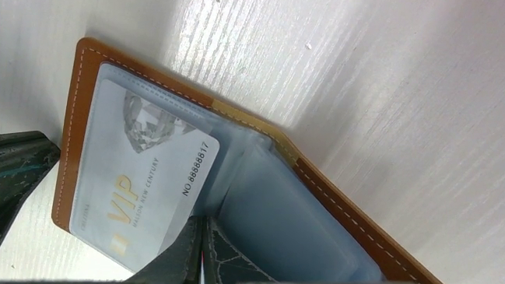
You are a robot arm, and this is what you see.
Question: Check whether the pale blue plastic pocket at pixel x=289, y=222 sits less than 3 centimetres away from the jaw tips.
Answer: Nope

